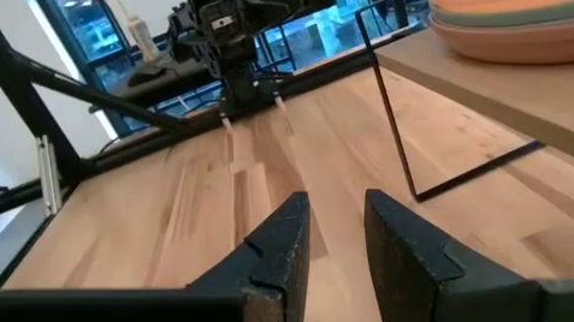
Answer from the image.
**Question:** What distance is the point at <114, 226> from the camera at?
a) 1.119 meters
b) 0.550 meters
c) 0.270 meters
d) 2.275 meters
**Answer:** b)

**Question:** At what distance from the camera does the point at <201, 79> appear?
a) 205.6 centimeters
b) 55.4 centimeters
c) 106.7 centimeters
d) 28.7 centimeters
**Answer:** c)

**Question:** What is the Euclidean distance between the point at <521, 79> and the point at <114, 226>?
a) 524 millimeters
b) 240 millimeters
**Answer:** a)

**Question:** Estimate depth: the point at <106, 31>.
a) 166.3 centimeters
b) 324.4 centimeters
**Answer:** b)

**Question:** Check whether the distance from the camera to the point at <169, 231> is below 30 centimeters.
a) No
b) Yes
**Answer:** a)

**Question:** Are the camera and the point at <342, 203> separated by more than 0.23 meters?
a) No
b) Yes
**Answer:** b)

